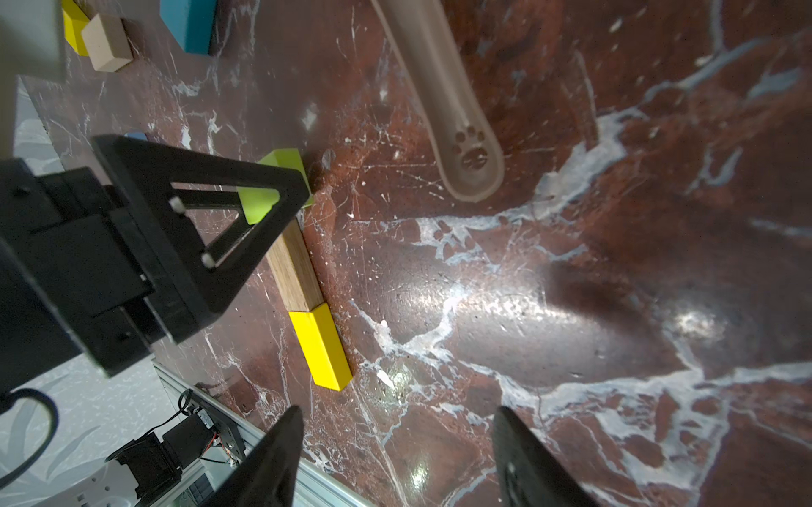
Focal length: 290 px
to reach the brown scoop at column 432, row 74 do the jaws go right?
Yes.
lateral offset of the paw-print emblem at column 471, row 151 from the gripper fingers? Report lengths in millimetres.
Right 26 mm.
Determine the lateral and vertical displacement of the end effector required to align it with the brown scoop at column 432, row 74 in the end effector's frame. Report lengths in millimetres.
Right 11 mm and up 96 mm.
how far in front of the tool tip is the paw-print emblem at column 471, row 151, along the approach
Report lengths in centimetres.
4.7 cm.
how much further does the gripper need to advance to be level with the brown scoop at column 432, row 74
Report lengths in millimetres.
51 mm.
